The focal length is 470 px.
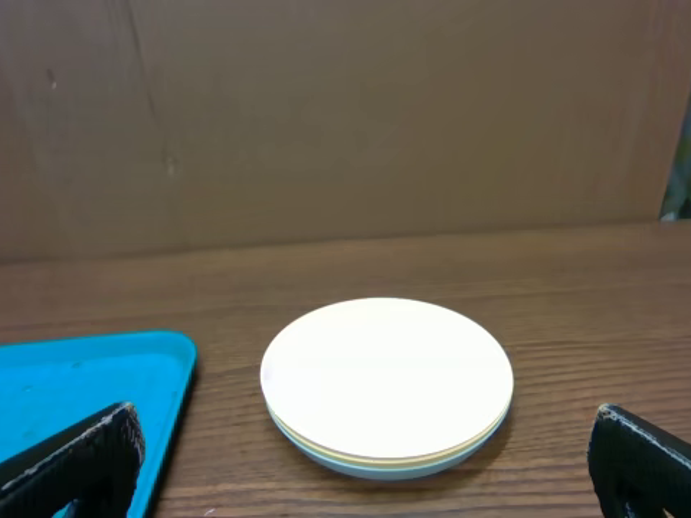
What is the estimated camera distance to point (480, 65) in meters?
0.529

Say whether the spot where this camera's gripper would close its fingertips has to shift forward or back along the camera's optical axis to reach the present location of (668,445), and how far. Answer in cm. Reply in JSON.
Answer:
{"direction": "back", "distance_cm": 2.4}

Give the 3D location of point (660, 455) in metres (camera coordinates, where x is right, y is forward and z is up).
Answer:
(0.049, 0.071, -0.031)

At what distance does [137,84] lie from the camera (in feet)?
1.740

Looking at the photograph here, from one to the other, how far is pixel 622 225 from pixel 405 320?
389 millimetres

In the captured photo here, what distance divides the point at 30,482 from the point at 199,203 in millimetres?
562

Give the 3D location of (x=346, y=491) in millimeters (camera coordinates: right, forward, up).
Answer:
(1, 284, -141)

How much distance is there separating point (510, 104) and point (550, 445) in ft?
1.318

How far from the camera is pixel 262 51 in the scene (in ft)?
1.698

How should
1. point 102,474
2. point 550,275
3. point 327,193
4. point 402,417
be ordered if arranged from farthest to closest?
1. point 327,193
2. point 550,275
3. point 402,417
4. point 102,474

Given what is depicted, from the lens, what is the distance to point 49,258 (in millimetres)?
631

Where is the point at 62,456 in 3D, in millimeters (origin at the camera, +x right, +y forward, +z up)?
(-43, 73, -30)

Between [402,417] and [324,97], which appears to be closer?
[402,417]

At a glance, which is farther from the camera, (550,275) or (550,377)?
(550,275)

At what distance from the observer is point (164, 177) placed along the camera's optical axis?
0.584 m

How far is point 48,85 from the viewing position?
528mm

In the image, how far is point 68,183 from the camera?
0.583 meters

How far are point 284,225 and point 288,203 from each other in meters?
0.031

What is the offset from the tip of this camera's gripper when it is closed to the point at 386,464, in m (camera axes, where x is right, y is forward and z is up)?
(0.021, 0.178, -0.086)

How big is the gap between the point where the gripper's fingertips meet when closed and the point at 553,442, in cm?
26.2

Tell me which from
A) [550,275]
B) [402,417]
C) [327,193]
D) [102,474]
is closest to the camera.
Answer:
[102,474]

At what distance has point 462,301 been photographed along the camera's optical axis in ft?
1.530

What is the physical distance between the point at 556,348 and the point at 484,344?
0.244ft

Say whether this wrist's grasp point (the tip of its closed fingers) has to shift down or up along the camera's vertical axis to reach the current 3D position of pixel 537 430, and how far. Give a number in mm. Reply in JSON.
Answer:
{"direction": "down", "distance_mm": 83}

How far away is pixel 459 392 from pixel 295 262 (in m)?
0.292

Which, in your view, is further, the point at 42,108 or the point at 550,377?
the point at 42,108

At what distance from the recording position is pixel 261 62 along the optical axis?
0.523 meters
